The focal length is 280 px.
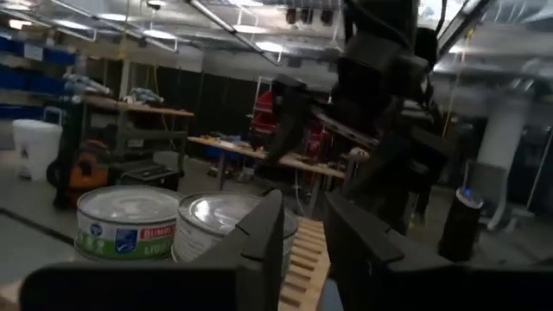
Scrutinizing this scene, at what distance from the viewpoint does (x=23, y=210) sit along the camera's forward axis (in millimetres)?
2355

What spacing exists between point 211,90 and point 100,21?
1887 mm

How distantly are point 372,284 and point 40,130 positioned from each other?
373.7 cm

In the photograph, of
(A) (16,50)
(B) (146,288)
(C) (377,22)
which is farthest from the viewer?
(A) (16,50)

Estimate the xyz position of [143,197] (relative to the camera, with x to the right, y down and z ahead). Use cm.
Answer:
(-11.7, 3.4, 24.1)

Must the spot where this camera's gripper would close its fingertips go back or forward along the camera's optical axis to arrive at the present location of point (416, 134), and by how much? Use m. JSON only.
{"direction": "forward", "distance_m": 0.117}

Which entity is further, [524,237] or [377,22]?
[524,237]

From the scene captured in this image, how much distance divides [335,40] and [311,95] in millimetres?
4780

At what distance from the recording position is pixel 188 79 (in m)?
4.739

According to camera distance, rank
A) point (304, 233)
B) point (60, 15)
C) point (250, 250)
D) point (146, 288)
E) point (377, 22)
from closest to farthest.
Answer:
1. point (146, 288)
2. point (250, 250)
3. point (377, 22)
4. point (304, 233)
5. point (60, 15)

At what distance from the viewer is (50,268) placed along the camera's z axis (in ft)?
0.117

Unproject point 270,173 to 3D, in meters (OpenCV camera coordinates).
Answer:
(-0.108, 0.197, 3.640)

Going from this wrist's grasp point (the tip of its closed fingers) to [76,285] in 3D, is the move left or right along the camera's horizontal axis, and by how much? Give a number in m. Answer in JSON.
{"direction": "left", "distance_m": 0.036}

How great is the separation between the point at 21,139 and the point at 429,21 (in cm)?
488.8

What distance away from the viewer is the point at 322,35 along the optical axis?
180.47 inches

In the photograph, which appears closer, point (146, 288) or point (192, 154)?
point (146, 288)

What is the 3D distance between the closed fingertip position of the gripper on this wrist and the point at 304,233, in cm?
38.4

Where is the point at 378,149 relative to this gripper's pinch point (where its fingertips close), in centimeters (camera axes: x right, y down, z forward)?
(7.4, -2.7, 12.6)

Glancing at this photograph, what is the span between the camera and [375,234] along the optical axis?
0.071 meters

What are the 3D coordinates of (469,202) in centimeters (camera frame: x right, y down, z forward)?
(93.7, 21.8, 135.9)

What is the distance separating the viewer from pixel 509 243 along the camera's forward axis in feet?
11.497

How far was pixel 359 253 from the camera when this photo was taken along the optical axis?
7.2 cm

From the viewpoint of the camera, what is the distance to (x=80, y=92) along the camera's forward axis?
308.9 cm

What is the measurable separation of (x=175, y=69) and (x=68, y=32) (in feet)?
5.035

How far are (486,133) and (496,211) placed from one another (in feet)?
6.125

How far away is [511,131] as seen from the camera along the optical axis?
408.6 centimetres
